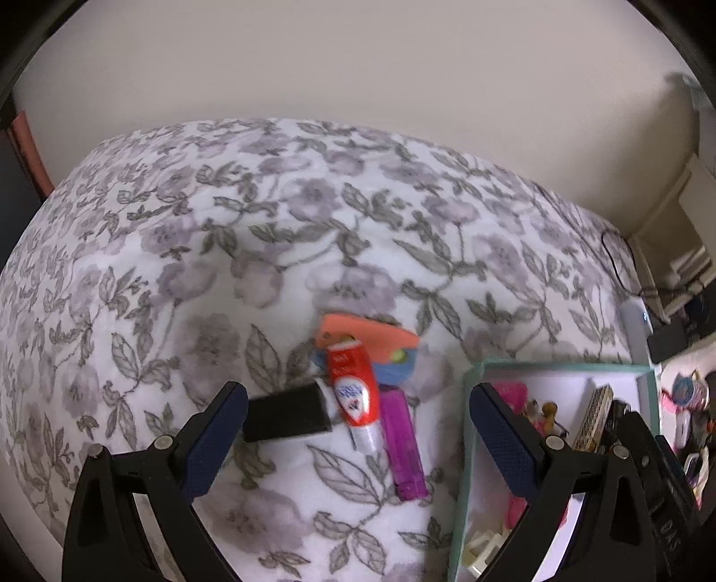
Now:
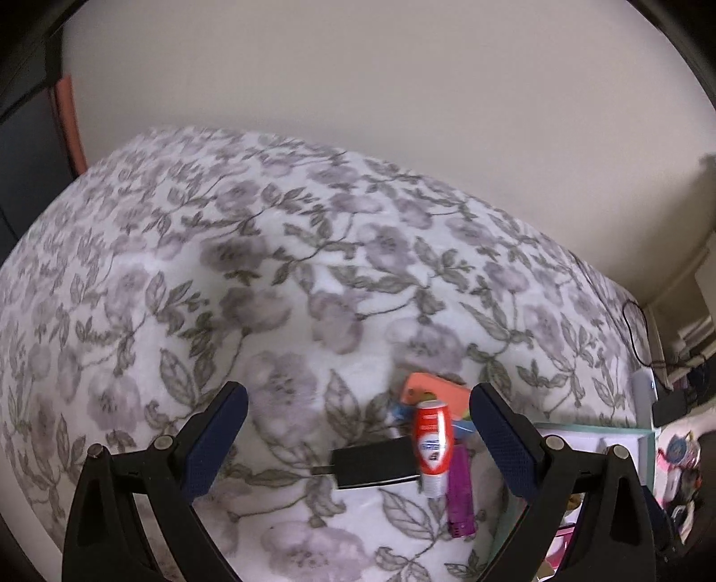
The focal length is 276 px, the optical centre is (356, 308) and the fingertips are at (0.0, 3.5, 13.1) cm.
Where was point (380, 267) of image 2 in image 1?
[302, 217]
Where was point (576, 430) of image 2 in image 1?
[554, 369]
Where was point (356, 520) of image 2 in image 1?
[287, 481]
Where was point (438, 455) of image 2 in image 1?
[359, 403]
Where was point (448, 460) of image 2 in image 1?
[375, 409]
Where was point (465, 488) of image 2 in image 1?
[408, 443]
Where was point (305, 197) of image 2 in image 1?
[235, 169]
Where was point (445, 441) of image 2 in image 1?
[367, 386]
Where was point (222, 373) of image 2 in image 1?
[158, 343]
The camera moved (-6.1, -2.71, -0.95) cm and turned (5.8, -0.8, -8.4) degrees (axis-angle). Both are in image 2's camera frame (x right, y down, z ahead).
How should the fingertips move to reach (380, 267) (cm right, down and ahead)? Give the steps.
In image 1: (302, 217)
Lens distortion: small
Corrected for the turn = (302, 217) rotated by (-5.8, 0.8, 8.4) degrees = (319, 241)
Parallax in x = 319 − 380 = -61 px
Pixels from centre = 319 − 356 = -37 px
Depth = (focal length × move right − pixels from centre × move ahead) / parallax = (276 × (-6.1) − (-37) × (-0.95)) / (-61) = (-1683.6 − 35.15) / (-61) = -1718.75 / (-61) = 28.2 cm
Right of the camera = (x − centre x) × depth / focal length = (380 − 356) × 28.2 / 276 = 2.5 cm
Down from the camera = (y − centre y) × depth / focal length = (267 − 308) × 28.2 / 276 = -4.2 cm
Offset = (right, down, depth) − fingertips = (2.5, -4.2, 28.2) − (0.0, 3.5, 13.1) = (2.5, -7.7, 15.1) cm
If I closed now, would that point be between the fingertips? no
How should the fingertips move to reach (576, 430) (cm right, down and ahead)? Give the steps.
In image 1: (554, 369)
Lens distortion: too large to triangulate
Depth ≈ 18.1 cm
Right of the camera ≈ 21.1 cm
Down from the camera ≈ 11.7 cm
Offset = (right, down, depth) − fingertips = (21.1, 11.7, 18.1) − (0.0, 3.5, 13.1) = (21.1, 8.2, 5.0) cm
If I closed now, would that point be between the fingertips? no
